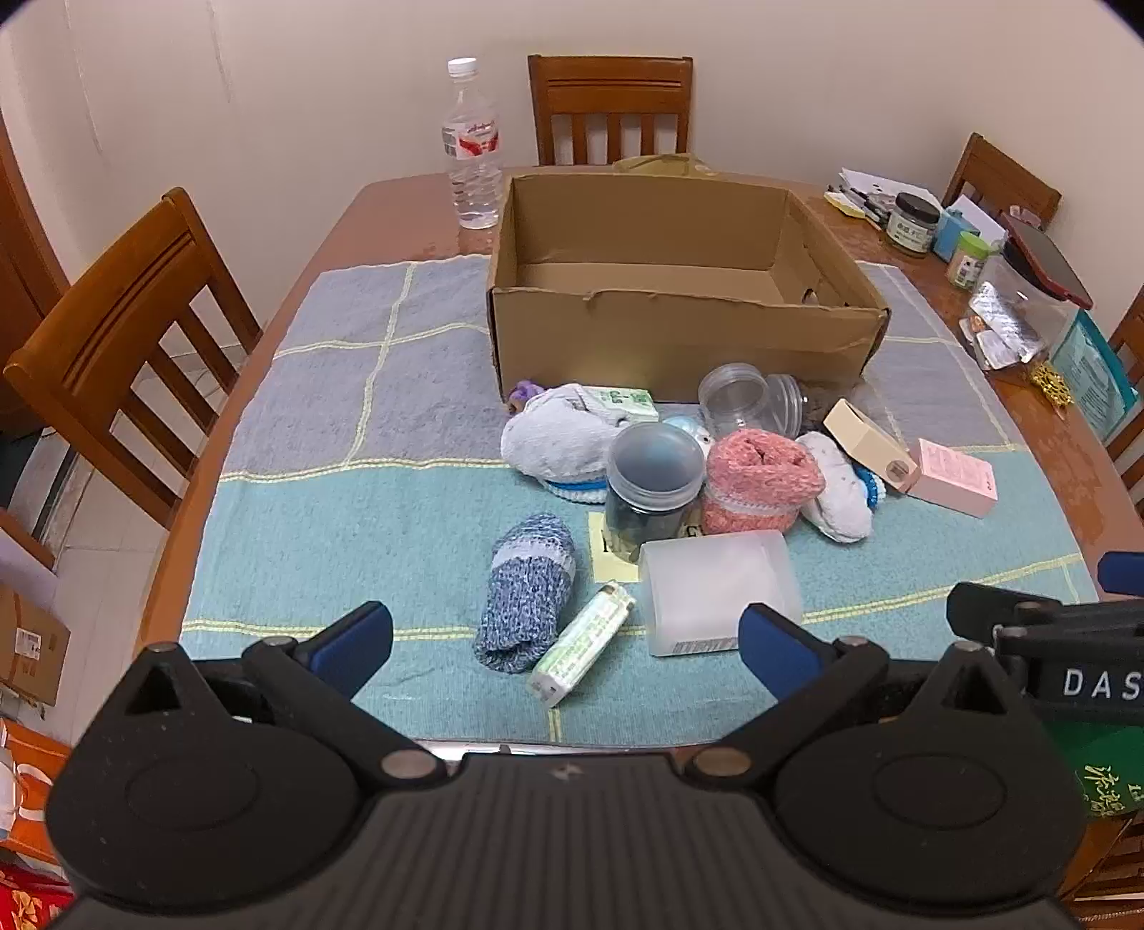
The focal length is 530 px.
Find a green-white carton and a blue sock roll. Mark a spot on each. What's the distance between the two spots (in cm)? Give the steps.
Green-white carton: at (583, 640), depth ≈ 24.6 cm
Blue sock roll: at (525, 601), depth ≈ 25.1 cm
Difference in the image plane ≈ 3.3 cm
Depth difference = 25.1 - 24.6 = 0.5 cm
Total distance = √(difference in the image plane² + depth difference²) = √(3.3² + 0.5²) = 3.3 cm
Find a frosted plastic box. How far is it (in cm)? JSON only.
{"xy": [718, 589], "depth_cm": 26.9}
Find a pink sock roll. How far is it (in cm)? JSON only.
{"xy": [761, 479], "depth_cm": 27.2}
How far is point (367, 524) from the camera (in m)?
0.337
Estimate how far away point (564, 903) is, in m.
0.038
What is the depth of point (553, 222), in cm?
48.8
